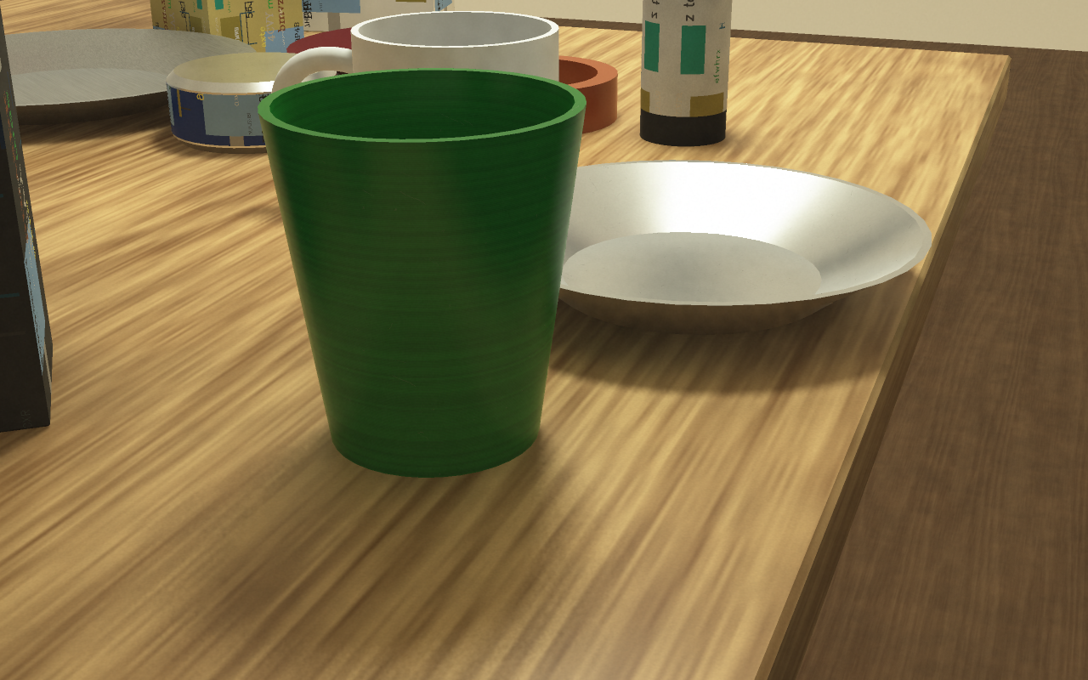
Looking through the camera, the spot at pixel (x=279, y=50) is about 900 mm away.
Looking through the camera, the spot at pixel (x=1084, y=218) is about 2977 mm away.
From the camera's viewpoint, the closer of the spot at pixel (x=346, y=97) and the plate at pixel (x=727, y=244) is the spot at pixel (x=346, y=97).
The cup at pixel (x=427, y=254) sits 331 mm from the camera.
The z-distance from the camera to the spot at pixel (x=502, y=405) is 361 mm.
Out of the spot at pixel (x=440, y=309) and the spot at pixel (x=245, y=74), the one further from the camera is the spot at pixel (x=245, y=74).
